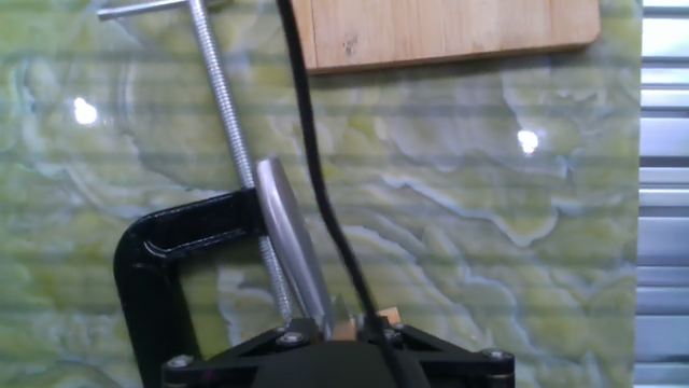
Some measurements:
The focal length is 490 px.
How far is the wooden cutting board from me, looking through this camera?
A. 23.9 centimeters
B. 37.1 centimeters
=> B
